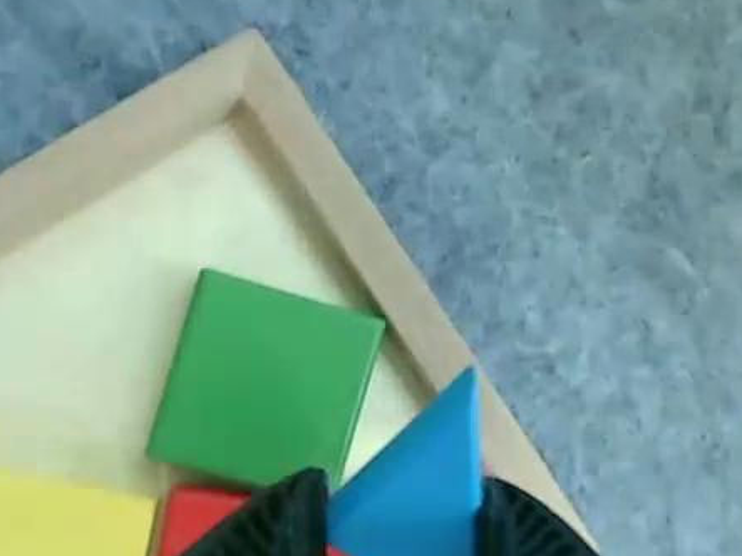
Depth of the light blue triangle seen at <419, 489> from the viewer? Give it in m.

0.11 m

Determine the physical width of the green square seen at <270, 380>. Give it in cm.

3 cm

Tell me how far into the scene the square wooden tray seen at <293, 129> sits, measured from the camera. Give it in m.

0.14 m

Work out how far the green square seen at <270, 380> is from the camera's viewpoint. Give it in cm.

14 cm

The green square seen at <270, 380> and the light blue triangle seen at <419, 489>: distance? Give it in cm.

4 cm

